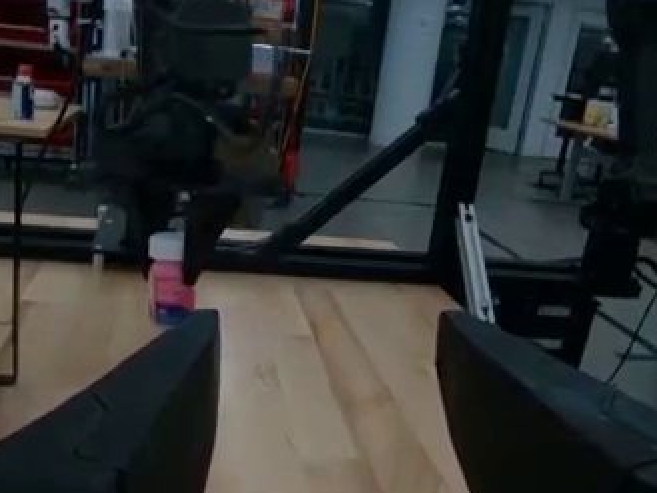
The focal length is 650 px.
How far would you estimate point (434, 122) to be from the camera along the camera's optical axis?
763 mm

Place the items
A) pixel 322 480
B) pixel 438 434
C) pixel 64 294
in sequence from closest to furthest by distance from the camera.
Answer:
1. pixel 322 480
2. pixel 438 434
3. pixel 64 294

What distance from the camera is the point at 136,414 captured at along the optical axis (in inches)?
2.66

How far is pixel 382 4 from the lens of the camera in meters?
4.771

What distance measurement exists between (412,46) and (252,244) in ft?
14.588

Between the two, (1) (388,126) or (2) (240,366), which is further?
(1) (388,126)

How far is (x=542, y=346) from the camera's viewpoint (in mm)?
875

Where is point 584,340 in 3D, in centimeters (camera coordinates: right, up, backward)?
(33.5, -12.3, -87.7)

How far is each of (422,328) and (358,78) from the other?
4.364m

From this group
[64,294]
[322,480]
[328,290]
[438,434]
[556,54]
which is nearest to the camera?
[322,480]

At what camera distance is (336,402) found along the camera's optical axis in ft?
1.699

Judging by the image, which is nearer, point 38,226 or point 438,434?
point 438,434

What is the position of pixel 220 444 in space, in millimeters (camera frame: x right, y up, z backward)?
(-74, -135, -440)

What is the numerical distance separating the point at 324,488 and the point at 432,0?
4.950 meters

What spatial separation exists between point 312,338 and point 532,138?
15.104 ft

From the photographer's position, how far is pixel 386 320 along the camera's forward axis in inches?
27.37

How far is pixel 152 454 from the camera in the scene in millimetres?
65

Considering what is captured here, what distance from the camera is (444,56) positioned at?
16.261 feet

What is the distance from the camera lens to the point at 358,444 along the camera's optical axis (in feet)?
1.532

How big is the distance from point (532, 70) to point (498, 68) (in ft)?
14.351

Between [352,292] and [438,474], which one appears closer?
[438,474]

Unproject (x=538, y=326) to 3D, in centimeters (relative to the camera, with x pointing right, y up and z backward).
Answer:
(27.3, -10.4, -87.0)

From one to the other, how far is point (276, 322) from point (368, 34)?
4.473 metres
